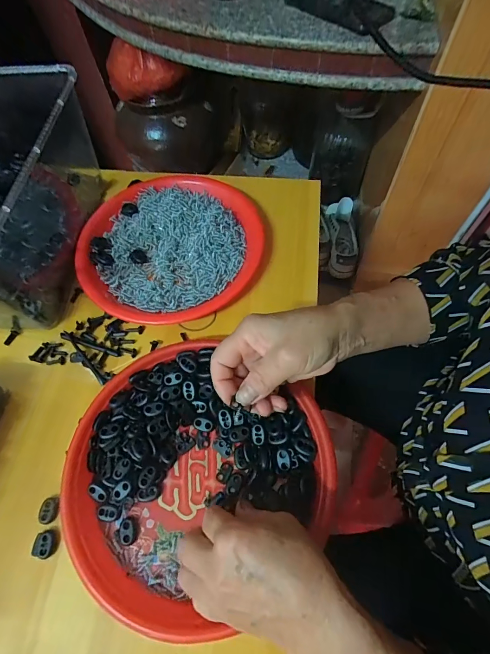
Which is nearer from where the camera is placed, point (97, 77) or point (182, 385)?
point (182, 385)

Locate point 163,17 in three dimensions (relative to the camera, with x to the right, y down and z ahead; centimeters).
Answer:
(-13.0, -49.2, 54.1)

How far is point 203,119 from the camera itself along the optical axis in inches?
37.48

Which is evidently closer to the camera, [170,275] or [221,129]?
[170,275]

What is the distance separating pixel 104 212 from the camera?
450mm

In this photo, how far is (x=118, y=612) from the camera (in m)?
0.256

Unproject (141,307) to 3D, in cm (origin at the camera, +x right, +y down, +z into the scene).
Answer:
(-12.0, -2.3, 39.2)

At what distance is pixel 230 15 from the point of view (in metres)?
0.533

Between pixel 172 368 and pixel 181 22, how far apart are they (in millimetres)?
551

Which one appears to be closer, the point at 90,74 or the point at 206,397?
the point at 206,397

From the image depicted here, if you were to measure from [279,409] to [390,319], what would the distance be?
4.98 inches

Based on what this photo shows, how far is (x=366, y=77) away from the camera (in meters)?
0.534

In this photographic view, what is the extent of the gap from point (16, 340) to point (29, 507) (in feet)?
0.598

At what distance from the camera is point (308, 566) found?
0.706 ft

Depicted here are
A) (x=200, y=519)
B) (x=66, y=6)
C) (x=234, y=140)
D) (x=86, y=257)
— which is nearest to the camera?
(x=200, y=519)

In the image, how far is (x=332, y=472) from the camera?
11.60 inches

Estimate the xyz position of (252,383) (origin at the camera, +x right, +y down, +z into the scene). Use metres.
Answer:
(0.006, 0.045, 0.267)

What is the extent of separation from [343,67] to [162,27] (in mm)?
297

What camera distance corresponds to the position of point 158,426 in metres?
0.324

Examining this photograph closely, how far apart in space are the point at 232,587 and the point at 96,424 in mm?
192

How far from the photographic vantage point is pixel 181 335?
0.386 m

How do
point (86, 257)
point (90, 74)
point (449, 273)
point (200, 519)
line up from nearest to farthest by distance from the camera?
point (200, 519) < point (449, 273) < point (86, 257) < point (90, 74)

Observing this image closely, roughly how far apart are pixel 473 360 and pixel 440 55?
1.690 ft
